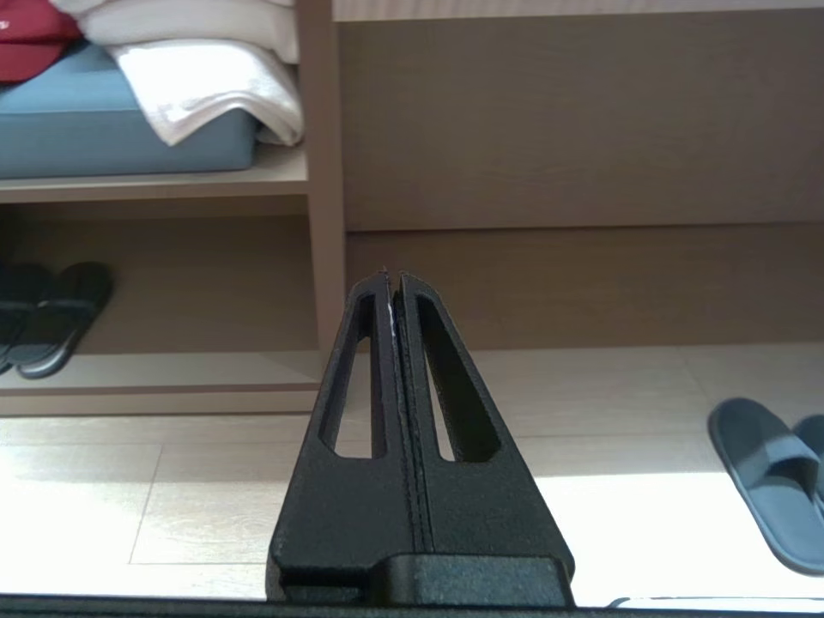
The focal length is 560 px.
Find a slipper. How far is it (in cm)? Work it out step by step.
Pixel: (771, 462)
Edges: (747, 503), (819, 464)
Size in pixels = sqrt((819 - 747)^2 + (503 - 464)^2) = 82 px
True size: about 10.7 cm
Depth = focal length * true size / size in pixels = 560 * 10.7 / 82 = 73.1 cm
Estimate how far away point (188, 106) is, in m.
0.61
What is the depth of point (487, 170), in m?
1.22
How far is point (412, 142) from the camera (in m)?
1.18
